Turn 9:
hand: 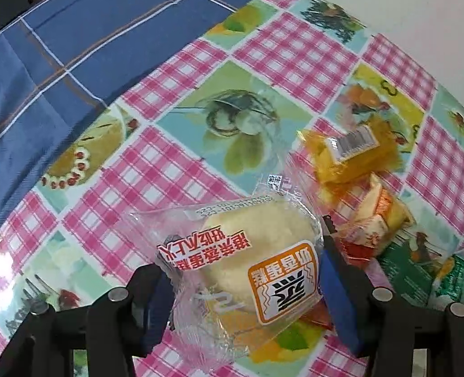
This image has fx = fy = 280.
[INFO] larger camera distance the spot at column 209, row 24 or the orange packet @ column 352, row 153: The spot at column 209, row 24
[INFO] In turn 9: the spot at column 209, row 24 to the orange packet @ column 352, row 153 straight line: 24 cm
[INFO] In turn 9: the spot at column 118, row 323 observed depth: 7 cm
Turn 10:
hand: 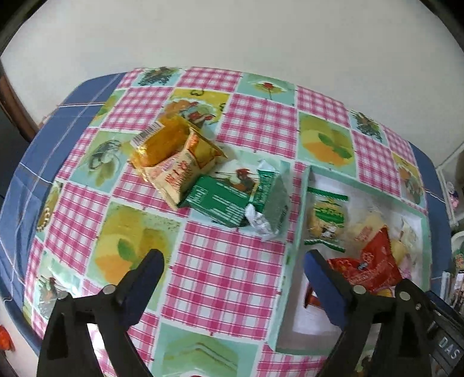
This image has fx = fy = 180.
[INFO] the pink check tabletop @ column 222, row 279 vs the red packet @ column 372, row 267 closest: The red packet
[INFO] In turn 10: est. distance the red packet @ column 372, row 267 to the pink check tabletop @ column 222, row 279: 16 cm
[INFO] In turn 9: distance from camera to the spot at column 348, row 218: 25 cm
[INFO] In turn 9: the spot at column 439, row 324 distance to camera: 6 cm
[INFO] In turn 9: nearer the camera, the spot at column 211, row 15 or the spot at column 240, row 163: The spot at column 240, row 163
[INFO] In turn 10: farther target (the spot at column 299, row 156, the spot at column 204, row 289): The spot at column 299, row 156
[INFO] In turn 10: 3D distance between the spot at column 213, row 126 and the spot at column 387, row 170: 34 cm
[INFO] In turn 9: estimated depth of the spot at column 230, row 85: 28 cm
